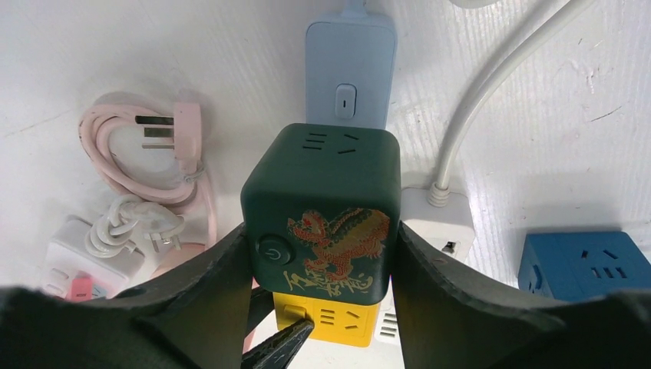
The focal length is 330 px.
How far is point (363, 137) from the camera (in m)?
0.140
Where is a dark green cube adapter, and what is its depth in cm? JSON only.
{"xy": [322, 188], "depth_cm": 10.9}
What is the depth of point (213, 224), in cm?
27.8
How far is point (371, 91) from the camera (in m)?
0.164
